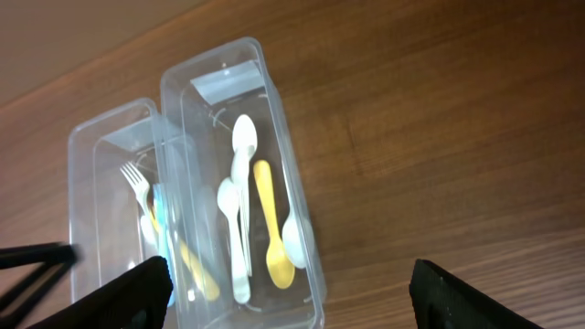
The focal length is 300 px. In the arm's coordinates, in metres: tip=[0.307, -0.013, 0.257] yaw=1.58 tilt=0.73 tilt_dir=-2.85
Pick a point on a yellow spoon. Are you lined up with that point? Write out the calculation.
Yellow spoon: pixel (281, 268)
Spot straight below the gripper: (346, 253)
Offset right in the image ≈ -0.076 m
Offset up in the image ≈ -0.018 m
Image right, in the arm's axes = (cos(yaw), sin(yaw)) = (cos(1.58), sin(1.58)) = (-0.009, 1.000)
Image up, in the arm's axes = (-sin(yaw), cos(yaw)) = (-1.000, -0.009)
Move = offset right × image right + offset up × image up = -0.076 × (-0.009, 1.000) + (-0.018) × (-1.000, -0.009) = (0.019, -0.076) m
Goal = tip + move = (0.307, -0.013) + (0.019, -0.076) = (0.326, -0.089) m
Distance to move = √(0.019² + (-0.076)²) = 0.078 m
Lined up (within 0.02 m)? 0.078 ≥ 0.02, so no
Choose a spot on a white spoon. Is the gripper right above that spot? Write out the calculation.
White spoon: pixel (228, 204)
Spot straight below the gripper: (346, 253)
Offset right in the image ≈ -0.151 m
Offset up in the image ≈ 0.060 m
Image right, in the arm's axes = (cos(yaw), sin(yaw)) = (cos(1.58), sin(1.58)) = (-0.009, 1.000)
Image up, in the arm's axes = (-sin(yaw), cos(yaw)) = (-1.000, -0.009)
Move = offset right × image right + offset up × image up = -0.151 × (-0.009, 1.000) + 0.060 × (-1.000, -0.009) = (-0.059, -0.152) m
Goal = tip + move = (0.307, -0.013) + (-0.059, -0.152) = (0.248, -0.165) m
Distance to move = √((-0.059)² + (-0.152)²) = 0.163 m
Lined up (within 0.02 m)? 0.163 ≥ 0.02, so no
